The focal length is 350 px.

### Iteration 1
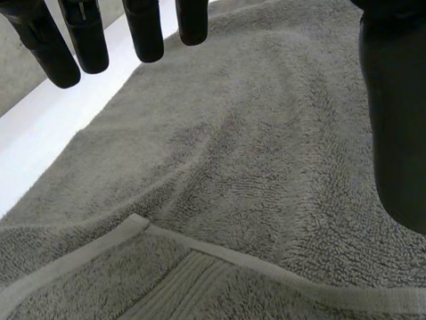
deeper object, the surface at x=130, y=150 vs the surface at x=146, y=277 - The surface at x=130, y=150.
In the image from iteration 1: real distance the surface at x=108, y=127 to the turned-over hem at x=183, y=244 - 22.0 cm.
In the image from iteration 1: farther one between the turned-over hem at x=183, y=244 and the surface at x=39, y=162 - The surface at x=39, y=162.

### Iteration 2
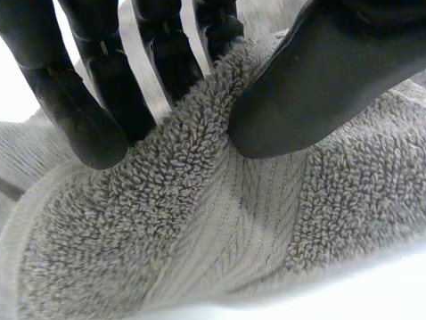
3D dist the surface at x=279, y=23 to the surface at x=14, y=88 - 31.3 cm.

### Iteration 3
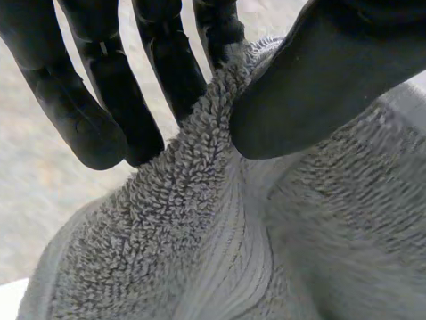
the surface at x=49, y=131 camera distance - 52.7 cm.
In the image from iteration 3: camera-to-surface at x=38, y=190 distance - 52.4 cm.

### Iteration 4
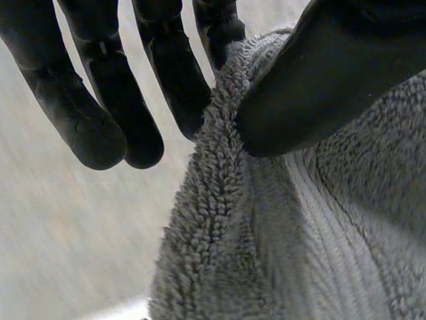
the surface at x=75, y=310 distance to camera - 53.0 cm.
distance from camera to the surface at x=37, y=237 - 51.0 cm.
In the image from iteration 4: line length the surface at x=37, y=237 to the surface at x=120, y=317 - 17.7 cm.
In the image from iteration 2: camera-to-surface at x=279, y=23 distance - 26.8 cm.
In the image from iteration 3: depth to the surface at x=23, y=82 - 51.2 cm.
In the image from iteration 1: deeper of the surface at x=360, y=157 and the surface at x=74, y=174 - The surface at x=74, y=174.
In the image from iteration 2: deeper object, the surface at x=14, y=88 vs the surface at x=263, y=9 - The surface at x=14, y=88.
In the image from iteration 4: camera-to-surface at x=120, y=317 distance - 53.3 cm.
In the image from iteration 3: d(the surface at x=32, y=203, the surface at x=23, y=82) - 18.3 cm.
